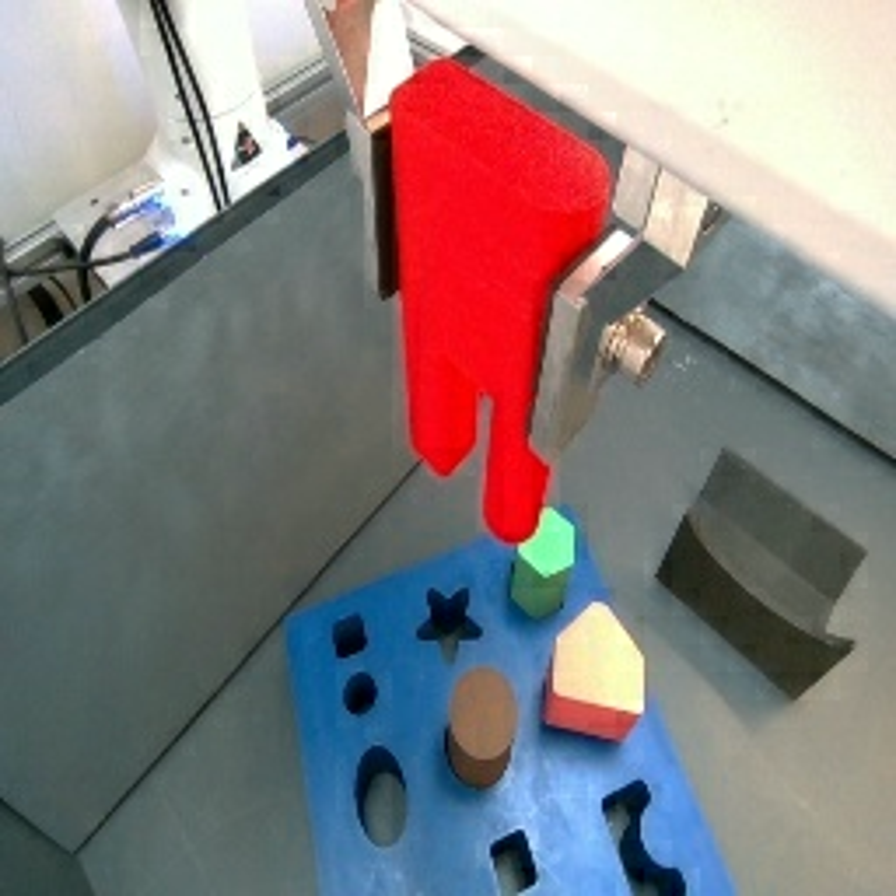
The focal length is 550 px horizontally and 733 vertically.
Query: Which is more close to camera, the board or the brown cylinder?
Result: the brown cylinder
Query: open gripper how much for the green hexagon peg, in inches?
Result: about 1.4 in
Query: Teleop here, how wide is the brown cylinder so I can set the jaws, in inches?
Result: about 1.4 in
